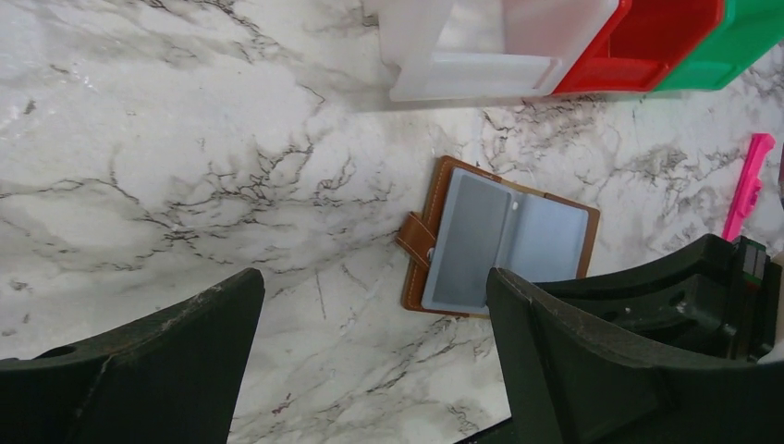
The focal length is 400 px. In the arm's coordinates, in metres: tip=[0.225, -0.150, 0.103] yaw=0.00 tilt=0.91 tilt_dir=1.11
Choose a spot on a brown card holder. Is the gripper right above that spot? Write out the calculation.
Brown card holder: pixel (417, 235)
Where the gripper would land: (302, 248)
Gap right in the picture ~ 0.069 m
Gap up in the picture ~ 0.005 m
Picture right, in the arm's axes = (cos(yaw), sin(yaw)) = (cos(0.00), sin(0.00)) = (1.000, 0.000)
Picture up, in the arm's axes = (-sin(yaw), cos(yaw)) = (0.000, 1.000)
Move = gap right * picture right + gap up * picture up = 0.069 * (1.000, 0.000) + 0.005 * (0.000, 1.000) = (0.069, 0.005) m
Target = tip + move = (0.225, -0.150) + (0.069, 0.005) = (0.294, -0.145) m
Distance to move = sqrt(0.069**2 + 0.005**2) = 0.069 m
Lined up (within 0.02 m)? 0.069 >= 0.02, so no
